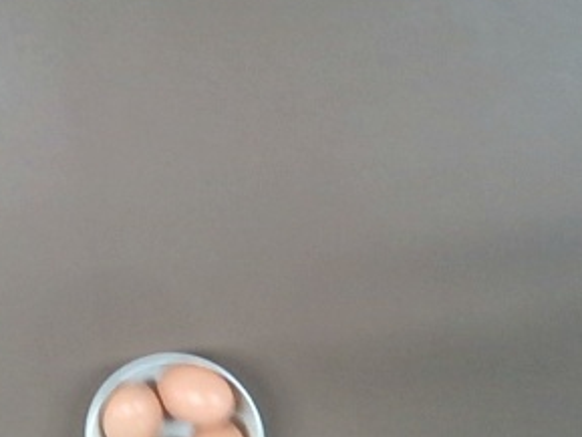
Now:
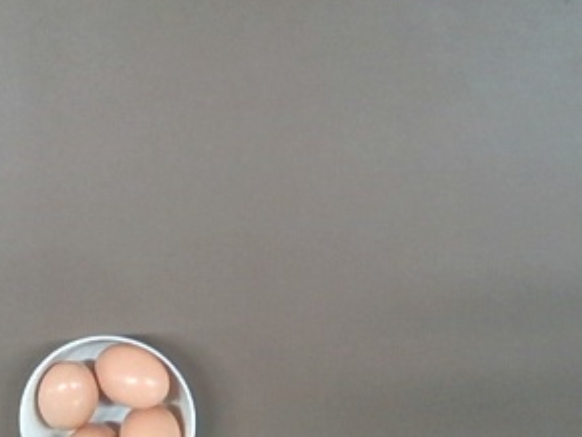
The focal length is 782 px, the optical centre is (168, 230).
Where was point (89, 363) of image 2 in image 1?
[152, 384]
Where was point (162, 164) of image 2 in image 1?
[209, 178]
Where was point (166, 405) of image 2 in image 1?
[231, 420]
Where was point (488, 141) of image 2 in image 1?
[537, 133]
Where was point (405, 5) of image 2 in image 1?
[446, 1]
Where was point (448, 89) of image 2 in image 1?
[494, 83]
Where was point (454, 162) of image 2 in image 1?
[504, 156]
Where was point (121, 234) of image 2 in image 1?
[173, 251]
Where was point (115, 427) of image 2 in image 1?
out of view
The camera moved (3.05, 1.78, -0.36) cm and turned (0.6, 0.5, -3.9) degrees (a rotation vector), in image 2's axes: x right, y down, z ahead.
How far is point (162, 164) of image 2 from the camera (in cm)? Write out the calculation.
In image 1: (209, 178)
Lens distortion: small
With the camera's turn undone = (209, 178) rotated by (-0.6, -0.5, 3.9) degrees = (205, 189)
Disparity in x = 205 - 162 = 43 px
Pixels from centre = 205 - 168 = 37 px
Depth = (focal length * move right - pixels from centre * move ahead) / disparity = (782 * 3.05 - 37 * (-0.36)) / 43 = (2385.1 - (-13.32)) / 43 = 2398.42 / 43 = 55.8 cm
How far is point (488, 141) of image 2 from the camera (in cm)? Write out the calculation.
In image 1: (537, 133)
Lens distortion: small
With the camera's turn undone = (537, 133) rotated by (-0.6, -0.5, 3.9) degrees = (534, 167)
Disparity in x = 534 - 488 = 46 px
Pixels from centre = 534 - 168 = 366 px
Depth = (focal length * move right - pixels from centre * move ahead) / disparity = (782 * 3.05 - 366 * (-0.36)) / 46 = (2385.1 - (-131.76)) / 46 = 2516.86 / 46 = 54.7 cm
